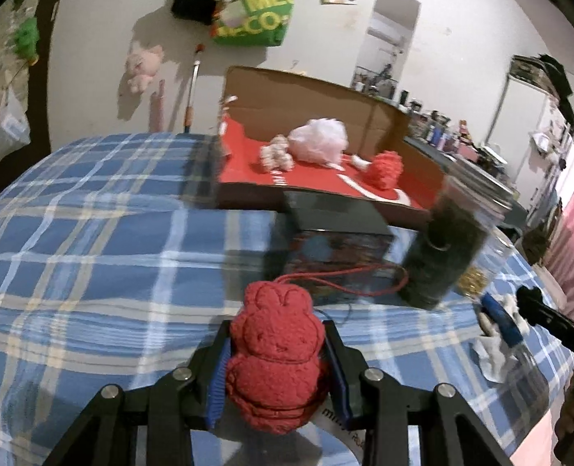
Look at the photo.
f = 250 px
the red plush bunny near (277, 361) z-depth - 82 mm
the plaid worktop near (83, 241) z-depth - 159 mm
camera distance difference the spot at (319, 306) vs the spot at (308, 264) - 23 mm
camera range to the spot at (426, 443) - 48 mm
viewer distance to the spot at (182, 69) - 997 mm
